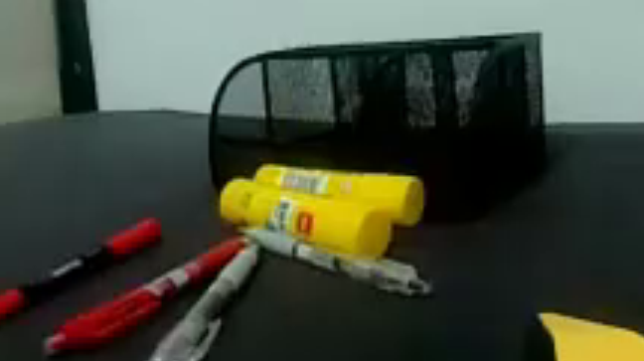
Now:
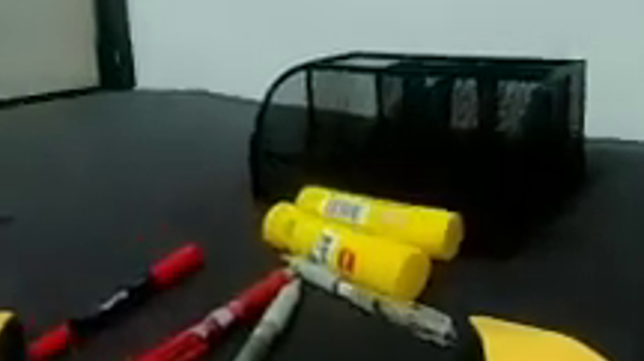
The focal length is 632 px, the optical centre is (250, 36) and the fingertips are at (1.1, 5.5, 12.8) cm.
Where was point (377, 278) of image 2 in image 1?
[336, 238]
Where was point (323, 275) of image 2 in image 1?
[281, 241]
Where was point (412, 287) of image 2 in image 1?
[374, 246]
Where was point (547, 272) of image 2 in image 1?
[517, 234]
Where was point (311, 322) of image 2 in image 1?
[269, 280]
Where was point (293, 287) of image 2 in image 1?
[251, 251]
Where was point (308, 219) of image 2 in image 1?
[265, 190]
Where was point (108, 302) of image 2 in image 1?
[61, 270]
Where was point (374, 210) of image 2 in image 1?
[332, 180]
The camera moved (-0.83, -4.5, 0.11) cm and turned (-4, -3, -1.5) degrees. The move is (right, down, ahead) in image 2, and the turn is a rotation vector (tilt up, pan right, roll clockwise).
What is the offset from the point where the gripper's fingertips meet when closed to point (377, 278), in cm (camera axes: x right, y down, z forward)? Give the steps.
In image 1: (336, 238)
Lens distortion: too large to triangulate
Estimated depth ≈ 30.1 cm
Right of the camera ≈ 6.5 cm
Down from the camera ≈ 12.4 cm
Offset = (right, down, depth) − fingertips = (6.5, 12.4, 30.1) − (1.1, 5.5, 12.8) = (5.4, 6.9, 17.3) cm
Between the fingers? no
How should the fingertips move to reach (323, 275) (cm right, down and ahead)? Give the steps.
In image 1: (281, 241)
Lens distortion: too large to triangulate
Estimated depth ≈ 32.3 cm
Right of the camera ≈ 3.9 cm
Down from the camera ≈ 13.0 cm
Offset = (right, down, depth) − fingertips = (3.9, 13.0, 32.3) − (1.1, 5.5, 12.8) = (2.8, 7.5, 19.5) cm
Between the fingers? no
